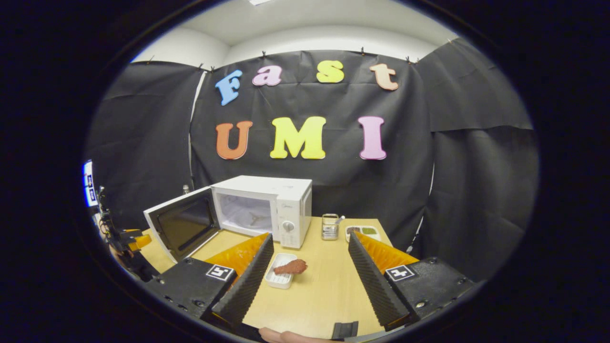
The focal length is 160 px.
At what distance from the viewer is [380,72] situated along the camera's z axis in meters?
0.762

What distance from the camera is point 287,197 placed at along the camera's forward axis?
512mm

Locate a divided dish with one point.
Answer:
(364, 232)

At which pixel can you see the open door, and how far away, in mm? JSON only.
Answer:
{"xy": [183, 228], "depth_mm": 435}

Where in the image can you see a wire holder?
(330, 226)

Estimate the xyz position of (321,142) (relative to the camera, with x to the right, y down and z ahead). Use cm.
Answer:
(9.1, -22.2, 92.2)

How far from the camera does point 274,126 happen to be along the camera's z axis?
3.138 ft

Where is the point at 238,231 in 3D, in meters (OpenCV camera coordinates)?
(-0.324, 0.308, 0.620)

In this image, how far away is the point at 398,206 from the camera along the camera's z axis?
865 mm

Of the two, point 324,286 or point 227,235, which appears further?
point 227,235

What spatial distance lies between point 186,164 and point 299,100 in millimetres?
1016

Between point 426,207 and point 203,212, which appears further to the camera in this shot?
point 426,207

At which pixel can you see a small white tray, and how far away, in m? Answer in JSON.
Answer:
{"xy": [279, 280], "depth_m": 0.332}

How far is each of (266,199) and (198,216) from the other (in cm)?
34.1

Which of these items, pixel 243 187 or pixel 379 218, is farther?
pixel 379 218

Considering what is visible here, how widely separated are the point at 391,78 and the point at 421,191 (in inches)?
36.46

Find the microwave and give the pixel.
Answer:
[267,205]

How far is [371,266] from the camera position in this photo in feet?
0.266

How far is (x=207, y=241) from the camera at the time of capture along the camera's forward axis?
512 mm

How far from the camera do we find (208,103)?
3.031 feet

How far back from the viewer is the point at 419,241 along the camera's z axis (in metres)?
0.773

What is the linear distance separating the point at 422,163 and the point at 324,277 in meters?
0.927
